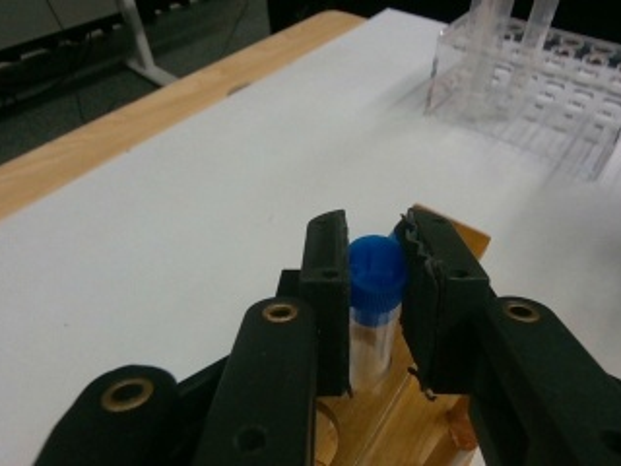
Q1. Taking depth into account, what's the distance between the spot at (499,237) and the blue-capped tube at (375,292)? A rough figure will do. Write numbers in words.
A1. twenty-two centimetres

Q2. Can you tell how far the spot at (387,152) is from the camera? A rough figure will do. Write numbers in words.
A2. thirty-five centimetres

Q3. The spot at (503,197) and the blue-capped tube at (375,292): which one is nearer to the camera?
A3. the blue-capped tube at (375,292)

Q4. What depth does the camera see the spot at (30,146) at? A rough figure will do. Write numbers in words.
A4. one hundred forty-one centimetres

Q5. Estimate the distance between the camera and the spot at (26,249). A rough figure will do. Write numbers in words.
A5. twenty-nine centimetres

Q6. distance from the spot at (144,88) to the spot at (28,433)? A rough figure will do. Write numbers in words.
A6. one hundred sixty-four centimetres

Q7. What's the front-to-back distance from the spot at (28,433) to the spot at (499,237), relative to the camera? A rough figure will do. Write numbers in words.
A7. seven centimetres

